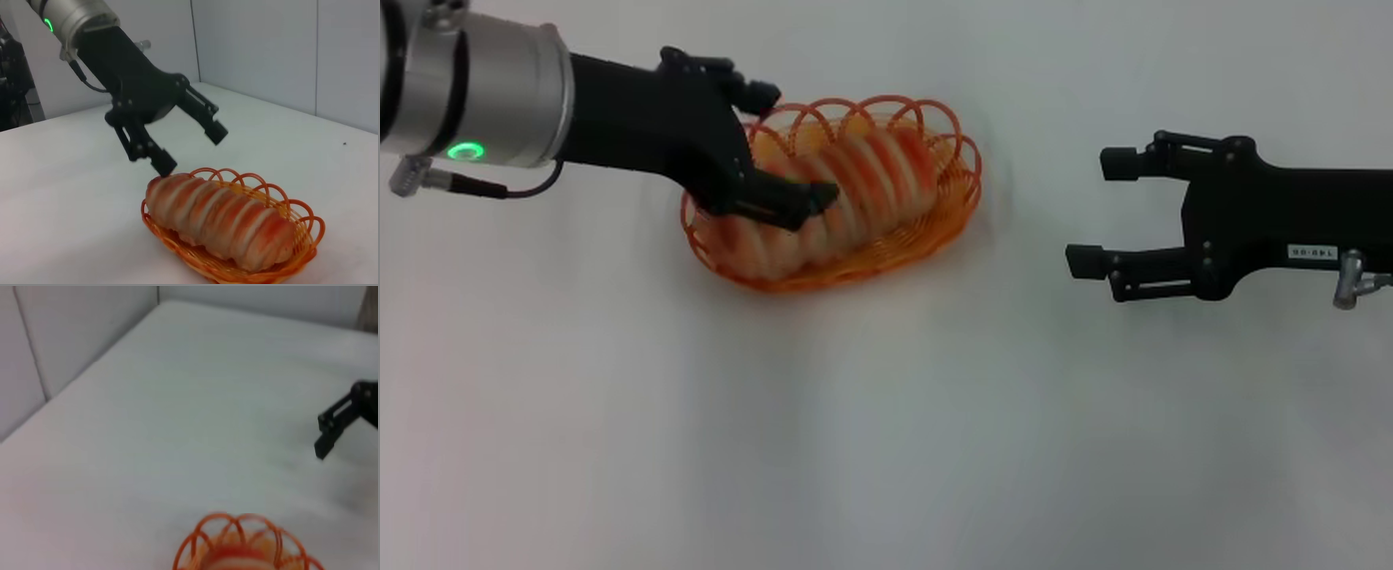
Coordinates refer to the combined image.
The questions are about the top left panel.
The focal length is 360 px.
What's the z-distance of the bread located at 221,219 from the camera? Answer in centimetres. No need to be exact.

Roughly 29cm from the viewpoint.

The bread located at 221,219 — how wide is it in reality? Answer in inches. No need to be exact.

About 2in.

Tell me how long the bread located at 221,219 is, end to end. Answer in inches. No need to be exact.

That's around 5in.

